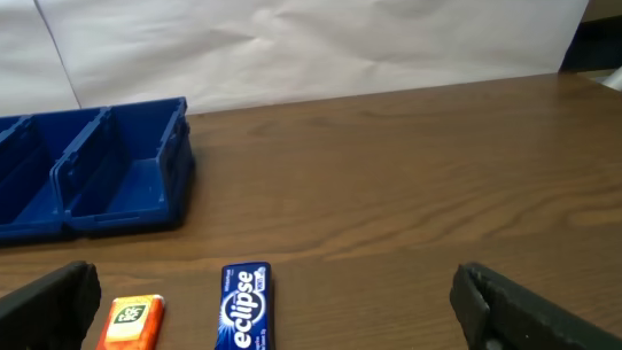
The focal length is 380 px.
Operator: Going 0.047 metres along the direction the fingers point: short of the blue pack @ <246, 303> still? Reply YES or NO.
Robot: YES
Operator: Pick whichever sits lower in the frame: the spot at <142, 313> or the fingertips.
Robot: the spot at <142, 313>
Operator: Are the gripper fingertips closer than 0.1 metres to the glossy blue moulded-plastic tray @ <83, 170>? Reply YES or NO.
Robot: NO
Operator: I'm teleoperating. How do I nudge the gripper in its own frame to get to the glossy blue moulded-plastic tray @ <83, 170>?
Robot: left 0.204 metres, then down 0.125 metres, then forward 0.243 metres
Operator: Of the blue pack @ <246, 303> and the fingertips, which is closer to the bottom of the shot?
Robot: the blue pack @ <246, 303>
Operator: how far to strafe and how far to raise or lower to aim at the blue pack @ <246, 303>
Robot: left 0.027 metres, then down 0.150 metres
